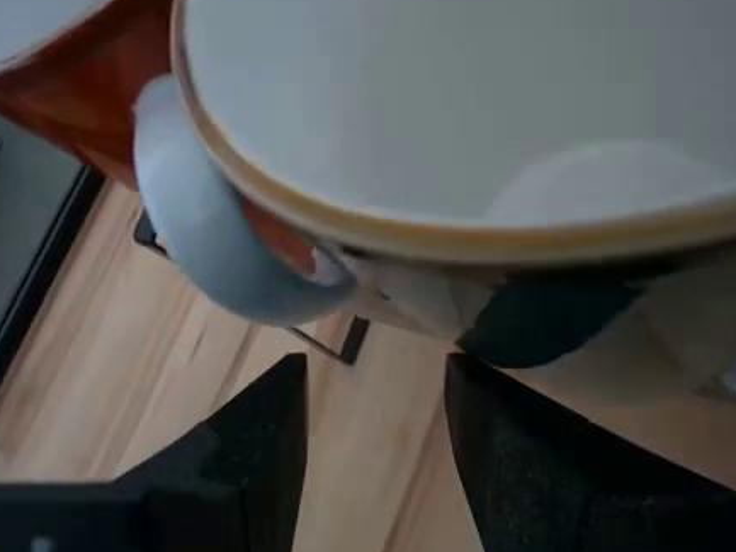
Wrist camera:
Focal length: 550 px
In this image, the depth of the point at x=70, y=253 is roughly 48.2 centimetres.
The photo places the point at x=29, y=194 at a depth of 52.7 centimetres.
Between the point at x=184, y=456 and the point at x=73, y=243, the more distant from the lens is the point at x=73, y=243.
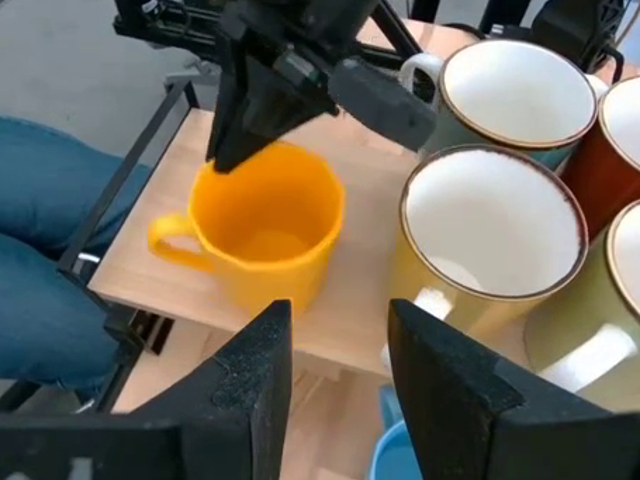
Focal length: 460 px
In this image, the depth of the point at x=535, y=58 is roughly 29.9 centimetres.
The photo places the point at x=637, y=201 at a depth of 24.0 centimetres.
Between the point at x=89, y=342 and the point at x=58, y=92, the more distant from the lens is the point at x=58, y=92.
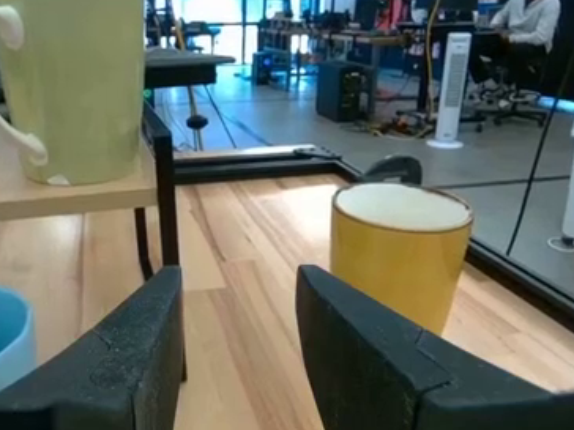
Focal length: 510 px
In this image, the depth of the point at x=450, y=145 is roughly 402.6 centimetres.
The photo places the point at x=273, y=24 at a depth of 446.5 centimetres.
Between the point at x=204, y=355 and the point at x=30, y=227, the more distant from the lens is the point at x=30, y=227.
